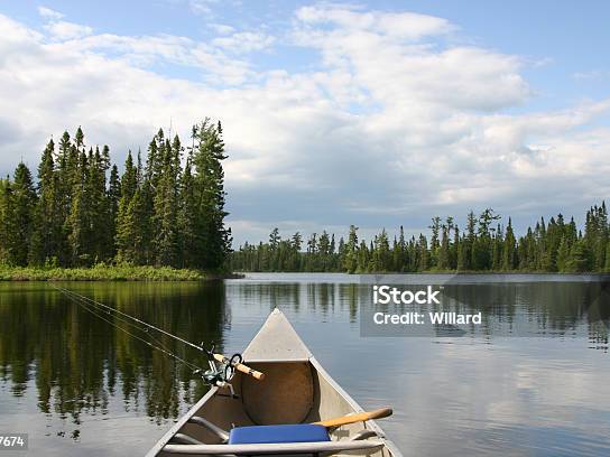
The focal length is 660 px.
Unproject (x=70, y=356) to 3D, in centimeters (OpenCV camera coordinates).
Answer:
(-823, 450, 2298)

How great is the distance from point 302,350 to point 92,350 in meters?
13.2

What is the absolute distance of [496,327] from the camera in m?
35.9

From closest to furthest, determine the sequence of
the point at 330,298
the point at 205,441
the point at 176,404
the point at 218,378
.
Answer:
the point at 205,441
the point at 218,378
the point at 176,404
the point at 330,298

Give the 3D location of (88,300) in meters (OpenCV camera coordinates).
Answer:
(-15.28, 5.10, 46.19)

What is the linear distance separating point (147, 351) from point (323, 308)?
2498 cm

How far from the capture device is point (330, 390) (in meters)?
12.5

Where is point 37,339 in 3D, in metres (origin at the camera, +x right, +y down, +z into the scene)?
(-11.04, 4.61, 27.06)

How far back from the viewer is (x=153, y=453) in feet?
24.6

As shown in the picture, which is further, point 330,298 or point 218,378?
point 330,298

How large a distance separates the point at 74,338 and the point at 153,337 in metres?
3.27

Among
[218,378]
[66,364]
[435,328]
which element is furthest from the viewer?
[435,328]

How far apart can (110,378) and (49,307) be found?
25689 millimetres

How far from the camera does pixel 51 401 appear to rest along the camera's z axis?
1590cm

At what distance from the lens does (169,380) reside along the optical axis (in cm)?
1905

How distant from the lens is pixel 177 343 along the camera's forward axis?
27446 millimetres

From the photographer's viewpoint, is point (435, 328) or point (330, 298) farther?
point (330, 298)

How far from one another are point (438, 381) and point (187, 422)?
1162 cm

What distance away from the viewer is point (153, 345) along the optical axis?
25565 mm

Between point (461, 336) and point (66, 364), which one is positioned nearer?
point (66, 364)

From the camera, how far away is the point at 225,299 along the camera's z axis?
54.7 m

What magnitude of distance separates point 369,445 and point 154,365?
14612 mm

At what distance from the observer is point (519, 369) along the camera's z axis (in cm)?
2228
